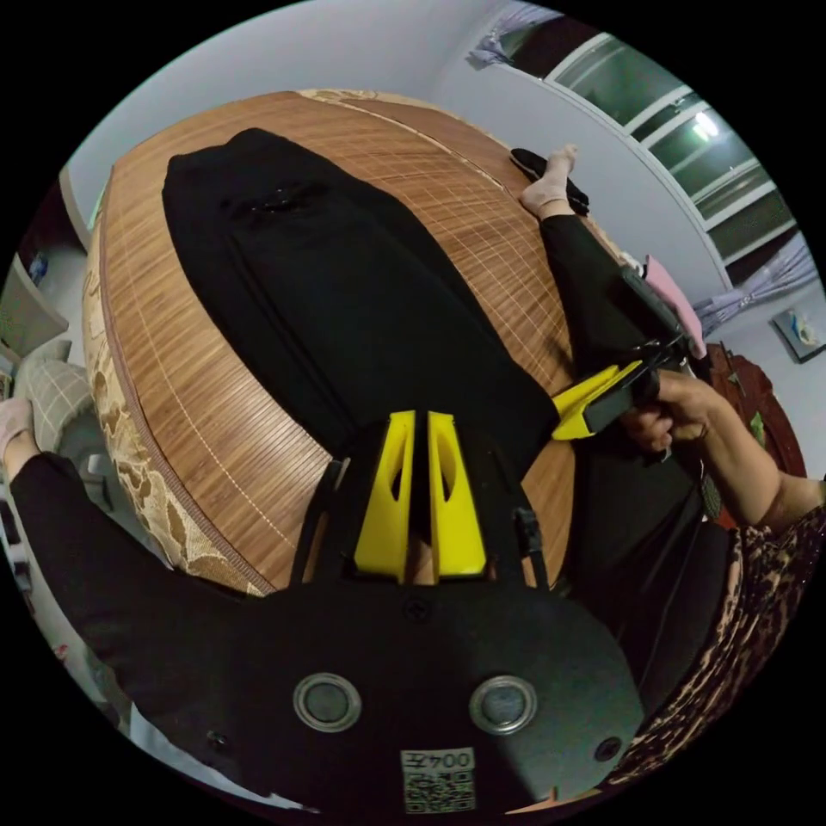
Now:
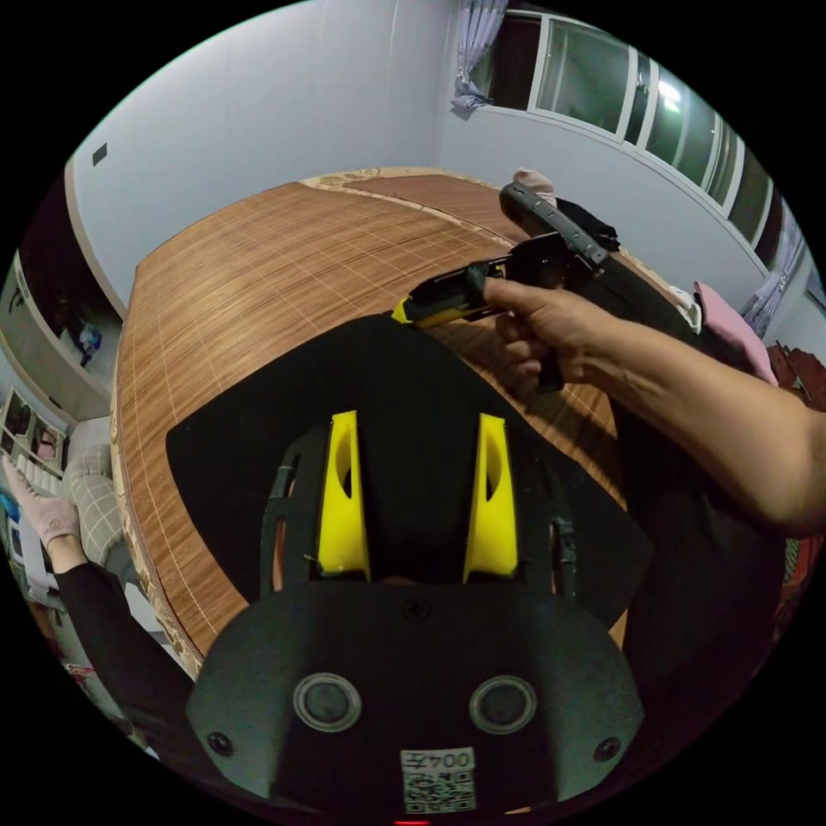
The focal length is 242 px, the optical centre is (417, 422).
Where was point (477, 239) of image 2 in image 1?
[464, 168]
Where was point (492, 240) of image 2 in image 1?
[476, 172]
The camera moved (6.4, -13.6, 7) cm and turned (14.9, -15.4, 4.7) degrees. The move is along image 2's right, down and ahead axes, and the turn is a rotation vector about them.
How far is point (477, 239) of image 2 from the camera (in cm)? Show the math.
In image 1: (464, 168)
Lens distortion: too large to triangulate
Estimated depth: about 52.3 cm
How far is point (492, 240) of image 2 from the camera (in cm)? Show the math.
In image 1: (476, 172)
Lens distortion: too large to triangulate
Estimated depth: about 53.2 cm
